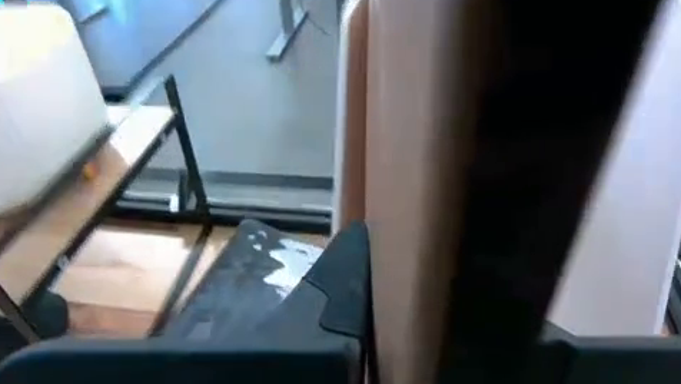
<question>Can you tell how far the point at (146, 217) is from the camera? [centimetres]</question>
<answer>I'd say 49.9 centimetres.</answer>
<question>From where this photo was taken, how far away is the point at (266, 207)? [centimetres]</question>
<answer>About 48.6 centimetres.</answer>
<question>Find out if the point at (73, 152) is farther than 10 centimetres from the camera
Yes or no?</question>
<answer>yes</answer>
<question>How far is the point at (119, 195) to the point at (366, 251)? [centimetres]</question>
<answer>My estimate is 28.4 centimetres.</answer>
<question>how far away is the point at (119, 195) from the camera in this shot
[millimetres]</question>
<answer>The depth is 323 millimetres.</answer>
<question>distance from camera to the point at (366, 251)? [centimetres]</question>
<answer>Approximately 8.8 centimetres.</answer>
